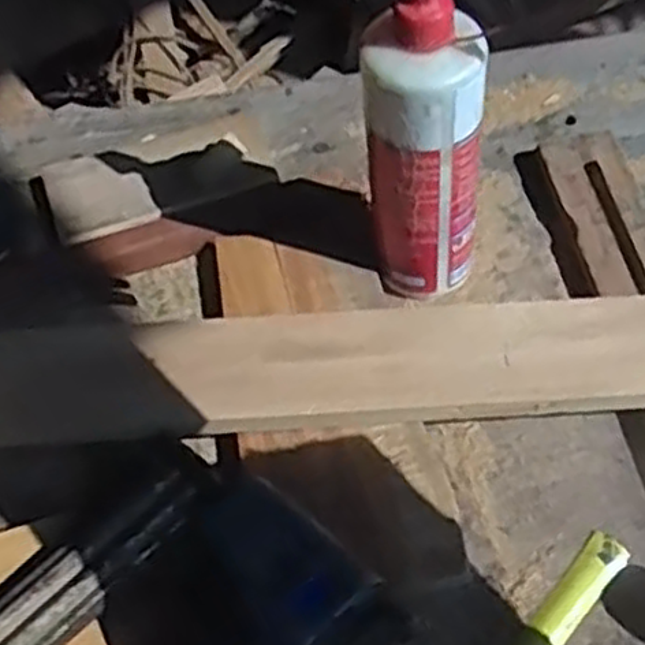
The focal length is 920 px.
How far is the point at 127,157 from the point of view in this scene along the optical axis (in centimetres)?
67.5

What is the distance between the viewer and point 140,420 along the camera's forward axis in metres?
0.52

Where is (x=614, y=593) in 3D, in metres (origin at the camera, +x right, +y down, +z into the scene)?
(0.159, 0.148, 0.476)

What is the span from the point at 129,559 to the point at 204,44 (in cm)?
130.1

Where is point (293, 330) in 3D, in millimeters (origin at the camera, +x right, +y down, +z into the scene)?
(-16, 5, 549)

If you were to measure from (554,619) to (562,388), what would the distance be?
0.14 meters

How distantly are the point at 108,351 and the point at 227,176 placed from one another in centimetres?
17.9

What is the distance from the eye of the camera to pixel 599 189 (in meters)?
0.62

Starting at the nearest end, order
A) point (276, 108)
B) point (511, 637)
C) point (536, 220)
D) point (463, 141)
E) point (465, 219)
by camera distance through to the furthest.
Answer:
point (511, 637)
point (463, 141)
point (465, 219)
point (536, 220)
point (276, 108)

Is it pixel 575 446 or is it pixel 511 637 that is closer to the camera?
pixel 511 637

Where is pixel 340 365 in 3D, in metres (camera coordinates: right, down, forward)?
(0.011, 0.025, 0.538)

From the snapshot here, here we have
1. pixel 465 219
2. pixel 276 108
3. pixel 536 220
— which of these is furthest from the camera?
pixel 276 108

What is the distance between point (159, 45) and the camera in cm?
160.1

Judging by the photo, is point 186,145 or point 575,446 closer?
point 575,446

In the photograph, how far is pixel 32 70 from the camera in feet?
5.75

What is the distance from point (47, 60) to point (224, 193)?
122.4 centimetres

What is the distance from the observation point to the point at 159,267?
0.64 m

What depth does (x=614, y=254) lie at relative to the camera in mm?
582

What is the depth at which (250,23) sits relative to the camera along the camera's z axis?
162.8cm

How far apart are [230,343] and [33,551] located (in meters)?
0.16

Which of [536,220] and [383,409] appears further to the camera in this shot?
[536,220]

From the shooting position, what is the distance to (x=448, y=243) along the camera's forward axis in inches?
21.93

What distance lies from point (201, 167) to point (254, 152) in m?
0.04
